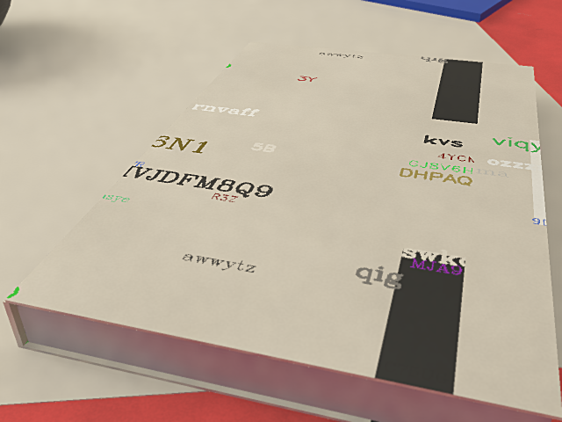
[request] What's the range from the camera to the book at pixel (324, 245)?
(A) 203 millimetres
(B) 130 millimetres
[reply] (A)
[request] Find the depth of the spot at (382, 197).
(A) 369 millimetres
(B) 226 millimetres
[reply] (B)
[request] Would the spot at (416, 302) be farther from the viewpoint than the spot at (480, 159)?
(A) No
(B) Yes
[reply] (A)
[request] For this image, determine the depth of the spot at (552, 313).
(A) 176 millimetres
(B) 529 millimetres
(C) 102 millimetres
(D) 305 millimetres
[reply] (A)
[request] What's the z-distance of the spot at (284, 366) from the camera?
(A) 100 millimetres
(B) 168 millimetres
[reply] (B)
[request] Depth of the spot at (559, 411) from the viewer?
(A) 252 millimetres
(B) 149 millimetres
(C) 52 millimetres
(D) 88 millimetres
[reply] (B)
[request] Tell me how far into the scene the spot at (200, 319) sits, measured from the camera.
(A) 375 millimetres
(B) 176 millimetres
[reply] (B)
